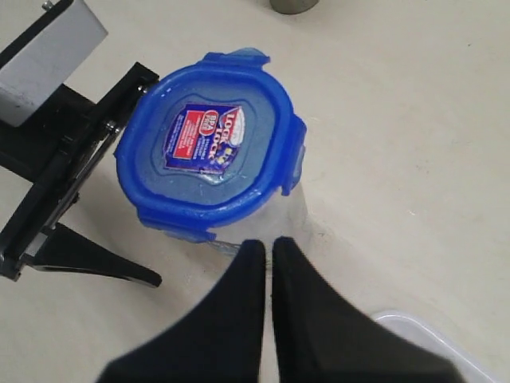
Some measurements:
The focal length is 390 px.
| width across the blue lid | 7.6 centimetres. |
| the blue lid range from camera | 15.6 centimetres. |
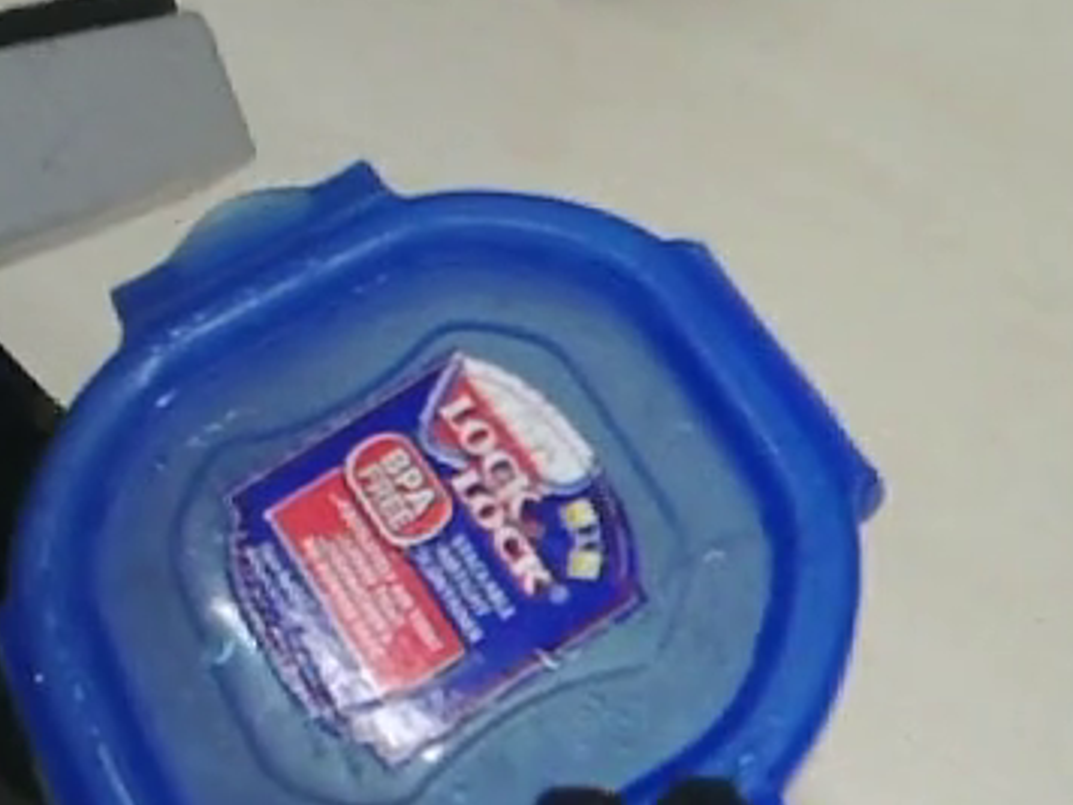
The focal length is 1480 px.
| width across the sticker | 3.6 centimetres. |
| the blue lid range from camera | 14.1 centimetres. |
